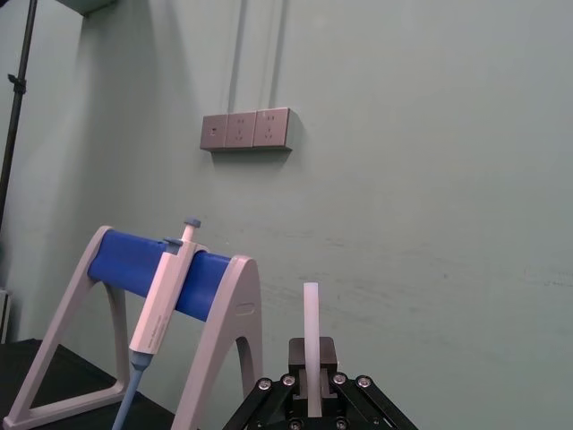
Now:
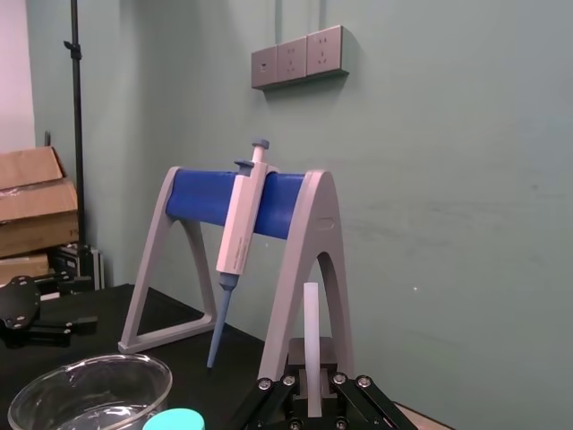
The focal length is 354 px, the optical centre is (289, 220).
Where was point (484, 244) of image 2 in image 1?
[401, 324]
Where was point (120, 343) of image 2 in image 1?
[6, 419]
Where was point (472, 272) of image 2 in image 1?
[389, 351]
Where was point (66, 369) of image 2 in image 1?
out of view
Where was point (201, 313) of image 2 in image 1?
[113, 380]
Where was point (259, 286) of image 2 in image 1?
[183, 347]
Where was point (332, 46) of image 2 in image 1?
[279, 124]
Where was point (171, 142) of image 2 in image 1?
[111, 187]
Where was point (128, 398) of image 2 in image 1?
out of view
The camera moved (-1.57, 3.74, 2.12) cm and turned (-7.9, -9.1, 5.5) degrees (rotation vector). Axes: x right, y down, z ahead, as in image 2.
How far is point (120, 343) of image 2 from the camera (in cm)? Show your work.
In image 1: (6, 419)
Lens distortion: small
Corrected for the turn = (6, 419) rotated by (7.9, 9.1, -5.5) degrees = (117, 363)
Shift in y = 363 − 343 = 20 px
Pixels from centre = 363 − 220 = 143 px
Depth = (focal length × move down − pixels from centre × move ahead) / shift = (354 × 3.74 − 143 × 2.12) / 20 = (1323.96 − 303.16) / 20 = 1020.8 / 20 = 51.0 cm
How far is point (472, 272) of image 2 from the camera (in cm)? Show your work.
In image 1: (389, 351)
Lens distortion: small
Corrected for the turn = (389, 351) rotated by (7.9, 9.1, -5.5) degrees = (458, 291)
Shift in y = 291 − 272 = 19 px
Pixels from centre = 291 − 220 = 71 px
Depth = (focal length × move down − pixels from centre × move ahead) / shift = (354 × 3.74 − 71 × 2.12) / 19 = (1323.96 − 150.52) / 19 = 1173.44 / 19 = 61.8 cm
